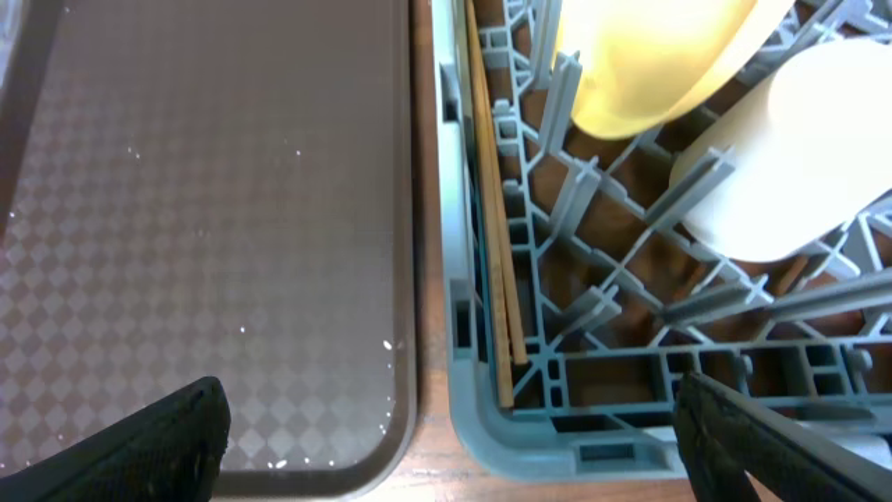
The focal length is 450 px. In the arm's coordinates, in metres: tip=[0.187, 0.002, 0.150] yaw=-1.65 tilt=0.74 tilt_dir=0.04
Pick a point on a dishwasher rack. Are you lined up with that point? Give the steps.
Dishwasher rack: at (600, 449)
Where the gripper would land if it went straight down: (462, 405)
Error right in the picture ≈ 0.046 m
Error up in the picture ≈ -0.014 m
Picture right, in the arm's axes = (cos(yaw), sin(yaw)) = (cos(-1.65), sin(-1.65)) = (-0.079, -0.997)
Picture up, in the arm's axes = (-sin(yaw), cos(yaw)) = (0.997, -0.079)
Move = error right · picture right + error up · picture up = 0.046 · (-0.079, -0.997) + (-0.014) · (0.997, -0.079) = (-0.018, -0.045) m
New position = tip + move = (0.187, 0.002) + (-0.018, -0.045) = (0.169, -0.043) m
Length of the move = √((-0.018)² + (-0.045)²) = 0.048 m
Lined up (within 0.02 m)? 0.048 ≥ 0.02, so no
